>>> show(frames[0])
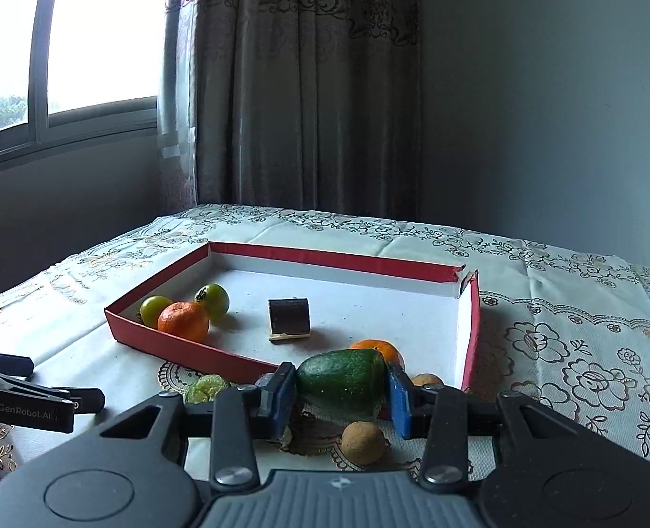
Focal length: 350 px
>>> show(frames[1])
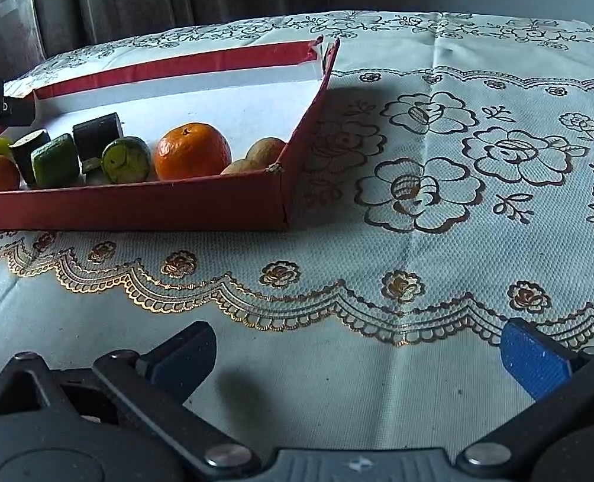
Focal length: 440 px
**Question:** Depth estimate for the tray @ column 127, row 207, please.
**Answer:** ~21.3 centimeters

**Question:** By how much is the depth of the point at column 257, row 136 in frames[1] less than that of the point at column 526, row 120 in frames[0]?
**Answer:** 64.9 centimeters

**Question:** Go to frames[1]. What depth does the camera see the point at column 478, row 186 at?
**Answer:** ~21.6 centimeters

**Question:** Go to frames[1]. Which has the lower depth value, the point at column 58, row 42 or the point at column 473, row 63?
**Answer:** The point at column 473, row 63

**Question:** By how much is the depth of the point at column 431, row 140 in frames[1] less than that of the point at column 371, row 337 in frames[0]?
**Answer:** 4.9 centimeters

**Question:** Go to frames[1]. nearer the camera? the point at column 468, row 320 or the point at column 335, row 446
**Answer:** The point at column 335, row 446

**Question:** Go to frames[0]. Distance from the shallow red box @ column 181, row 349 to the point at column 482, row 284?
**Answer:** ~33.4 centimeters

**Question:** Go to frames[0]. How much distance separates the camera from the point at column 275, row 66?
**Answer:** ~82.6 centimeters

